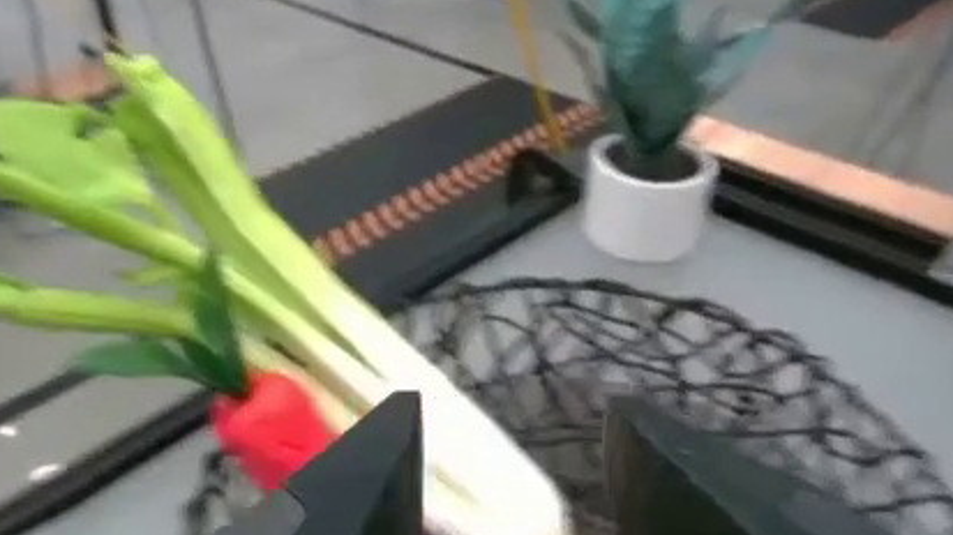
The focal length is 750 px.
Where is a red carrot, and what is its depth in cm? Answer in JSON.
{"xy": [275, 432], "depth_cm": 30.1}
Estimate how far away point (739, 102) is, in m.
2.951
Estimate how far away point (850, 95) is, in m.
2.995
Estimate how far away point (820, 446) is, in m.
0.358
